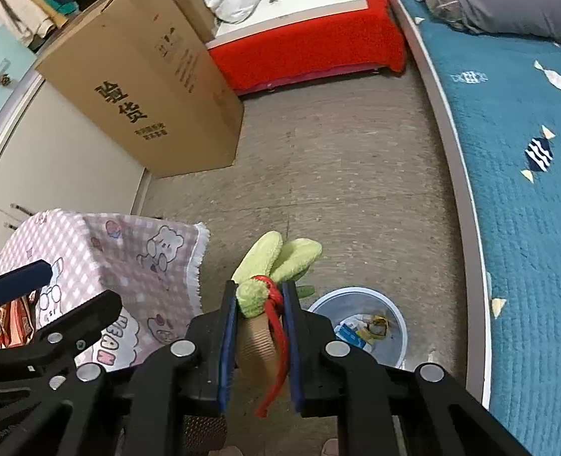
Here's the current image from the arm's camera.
Could you tell me how far apart the spot at pixel (405, 29) and the spot at pixel (290, 426) really are?

~137.0 centimeters.

Which is farther away in this picture, the spot at pixel (405, 29) or the spot at pixel (295, 135)?

The spot at pixel (295, 135).

camera to the spot at pixel (275, 15) distance pls

~101.5 centimeters.

Tell me which of the spot at pixel (248, 407) and the spot at pixel (485, 267) is more distant from the lens.

The spot at pixel (248, 407).

The spot at pixel (290, 426) nearer to the lens than the spot at pixel (298, 190)?

Yes.

What's the 3D distance the spot at pixel (485, 267) to the spot at pixel (295, 135)?

~96.1 centimeters.

Report the point-to-point distance between the spot at pixel (298, 190) and the spot at pixel (275, 15).

~71.1 centimeters.

